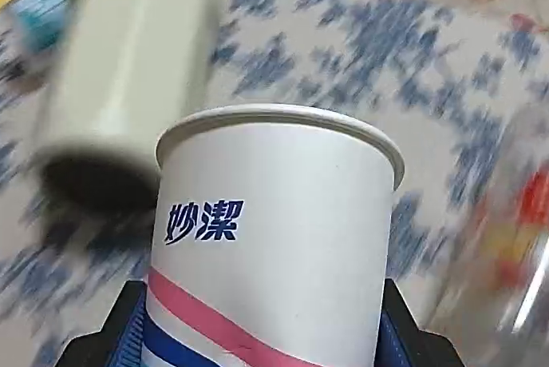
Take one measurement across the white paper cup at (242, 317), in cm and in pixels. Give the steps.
Real size ~ 4.9 cm
Edges: (145, 308), (377, 330)
Size in pixels = sqrt((377 - 145)**2 + (330 - 308)**2) = 233 px
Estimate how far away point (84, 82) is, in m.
0.191
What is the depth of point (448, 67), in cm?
27.9
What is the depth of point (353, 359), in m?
0.091
